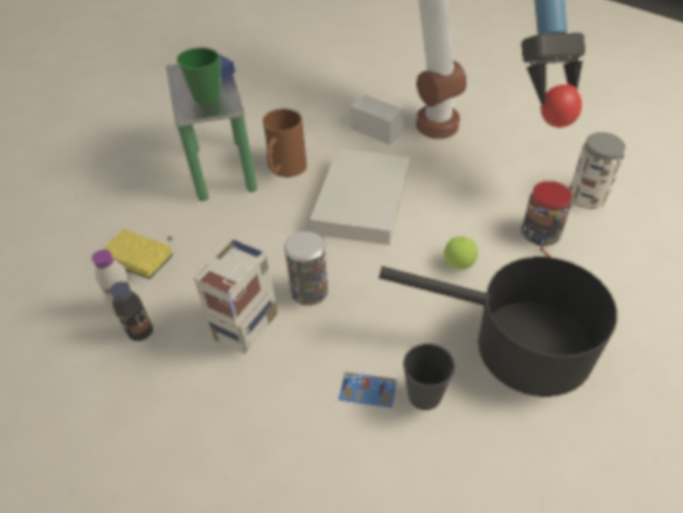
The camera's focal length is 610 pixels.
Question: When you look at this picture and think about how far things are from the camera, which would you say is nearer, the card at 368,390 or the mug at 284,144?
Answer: card

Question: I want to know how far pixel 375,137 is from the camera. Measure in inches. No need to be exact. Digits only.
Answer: 55

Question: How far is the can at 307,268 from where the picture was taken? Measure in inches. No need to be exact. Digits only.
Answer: 39

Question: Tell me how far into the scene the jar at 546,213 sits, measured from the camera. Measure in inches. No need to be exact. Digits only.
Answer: 43

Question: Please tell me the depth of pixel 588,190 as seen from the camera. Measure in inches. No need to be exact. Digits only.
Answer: 46

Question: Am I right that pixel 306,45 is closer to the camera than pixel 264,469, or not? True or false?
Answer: False.

